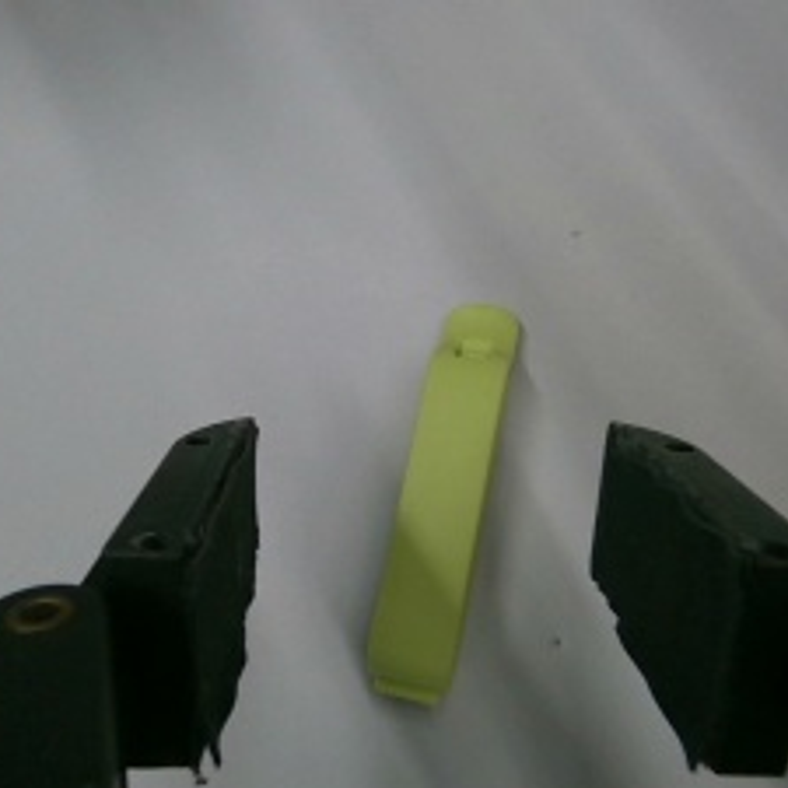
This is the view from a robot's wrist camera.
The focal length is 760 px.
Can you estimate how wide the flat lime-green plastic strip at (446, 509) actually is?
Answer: I'd estimate 15mm.
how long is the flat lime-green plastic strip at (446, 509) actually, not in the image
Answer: It measures roughly 69mm.
